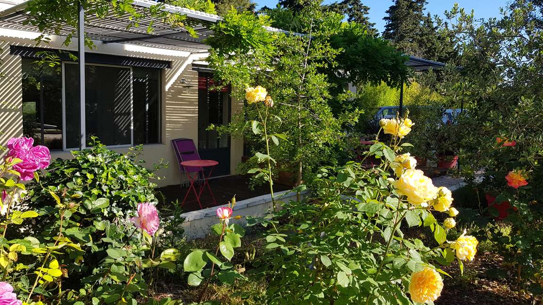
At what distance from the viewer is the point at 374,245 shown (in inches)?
88.3

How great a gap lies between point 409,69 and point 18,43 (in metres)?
5.44

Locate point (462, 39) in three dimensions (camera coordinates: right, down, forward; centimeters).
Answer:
(198, -117, 429)

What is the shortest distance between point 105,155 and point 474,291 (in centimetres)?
352

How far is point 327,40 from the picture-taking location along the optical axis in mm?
7129

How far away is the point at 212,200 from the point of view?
6.79m

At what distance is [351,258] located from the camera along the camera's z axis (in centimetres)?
210

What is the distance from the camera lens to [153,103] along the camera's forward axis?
7.86 m

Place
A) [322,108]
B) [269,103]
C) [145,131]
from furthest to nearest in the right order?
[145,131] > [322,108] > [269,103]

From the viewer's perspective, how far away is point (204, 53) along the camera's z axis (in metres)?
8.28

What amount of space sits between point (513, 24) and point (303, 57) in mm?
2505

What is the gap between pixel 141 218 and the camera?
1744 mm

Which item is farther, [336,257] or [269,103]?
[269,103]

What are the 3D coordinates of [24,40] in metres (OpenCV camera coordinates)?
(-3.55, -1.61, 5.96)

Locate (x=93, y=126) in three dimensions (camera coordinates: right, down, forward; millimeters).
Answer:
(-3043, -439, 7094)

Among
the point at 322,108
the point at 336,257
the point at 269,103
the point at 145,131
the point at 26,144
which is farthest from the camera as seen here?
the point at 145,131

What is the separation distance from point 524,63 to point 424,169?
5.37 meters

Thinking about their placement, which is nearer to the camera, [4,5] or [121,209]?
[121,209]

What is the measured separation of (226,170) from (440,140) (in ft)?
17.1

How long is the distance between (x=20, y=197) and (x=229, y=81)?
303 cm

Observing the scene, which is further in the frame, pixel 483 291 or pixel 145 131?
pixel 145 131

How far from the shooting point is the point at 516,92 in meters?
3.88

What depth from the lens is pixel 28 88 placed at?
618cm
